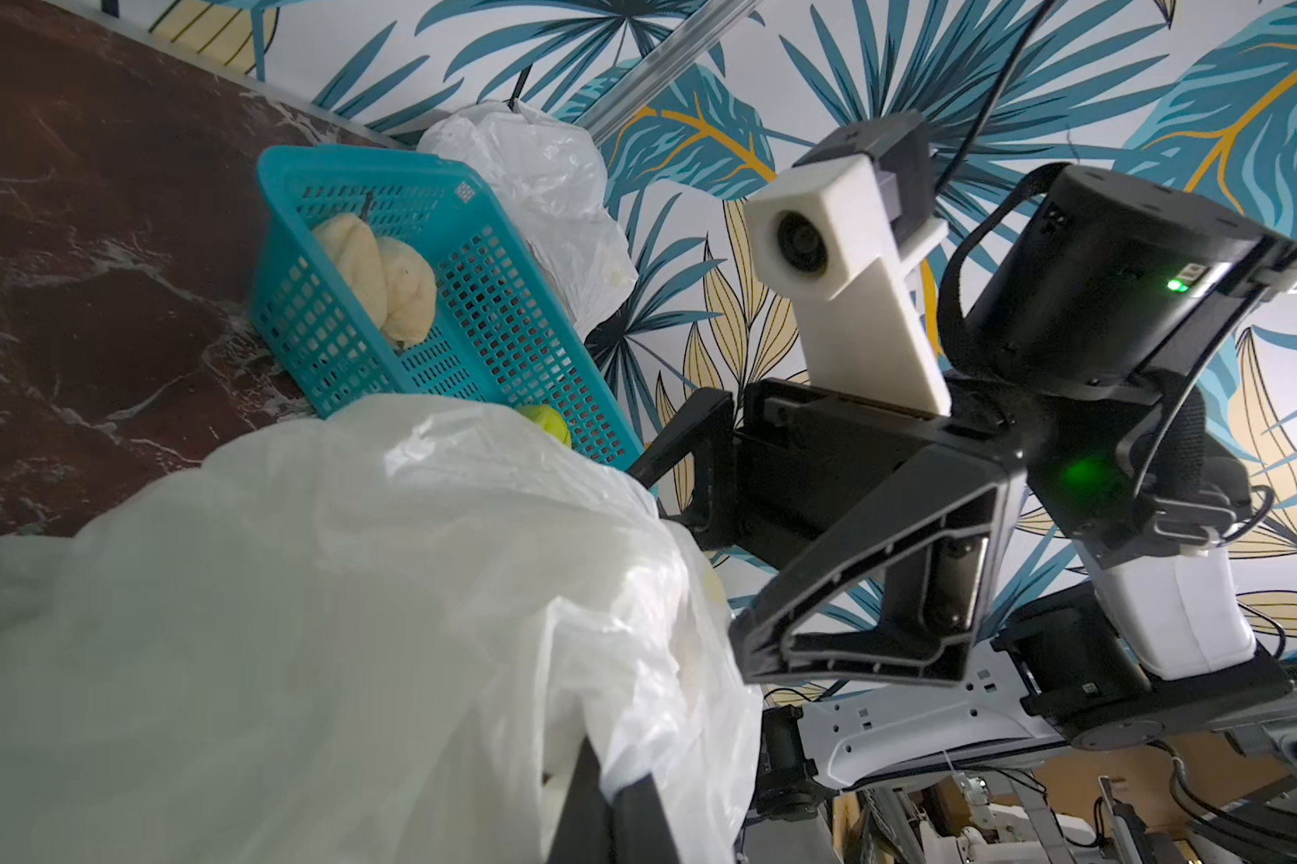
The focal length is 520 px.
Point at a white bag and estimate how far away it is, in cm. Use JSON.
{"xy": [536, 157], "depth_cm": 65.5}
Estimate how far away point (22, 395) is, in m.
0.244
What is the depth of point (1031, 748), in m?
0.404
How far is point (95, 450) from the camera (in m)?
0.259
